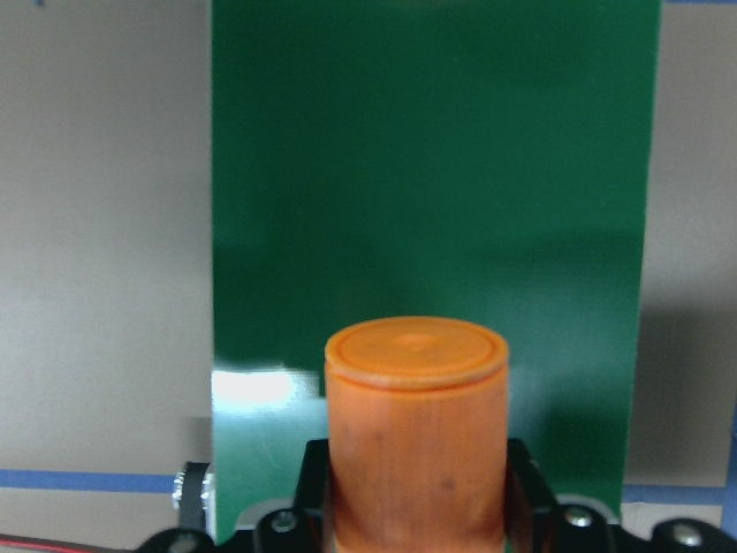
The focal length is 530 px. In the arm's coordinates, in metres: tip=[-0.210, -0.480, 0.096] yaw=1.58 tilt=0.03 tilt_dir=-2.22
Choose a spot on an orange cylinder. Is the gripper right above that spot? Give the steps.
Orange cylinder: at (418, 383)
Where the gripper would land: (409, 431)
Gap right in the picture ≈ 0.000 m
Gap up in the picture ≈ 0.038 m
Picture right, in the arm's axes = (cos(yaw), sin(yaw)) = (cos(1.58), sin(1.58)) = (-0.009, 1.000)
Picture up, in the arm's axes = (-sin(yaw), cos(yaw)) = (-1.000, -0.009)
Move = gap right · picture right + gap up · picture up = 0.000 · (-0.009, 1.000) + 0.038 · (-1.000, -0.009) = (-0.038, 0.000) m
New position = tip + move = (-0.210, -0.480) + (-0.038, 0.000) = (-0.248, -0.480) m
Length of the move = √((-0.038)² + 0.000²) = 0.038 m
Lined up (within 0.02 m)? 0.038 ≥ 0.02, so no
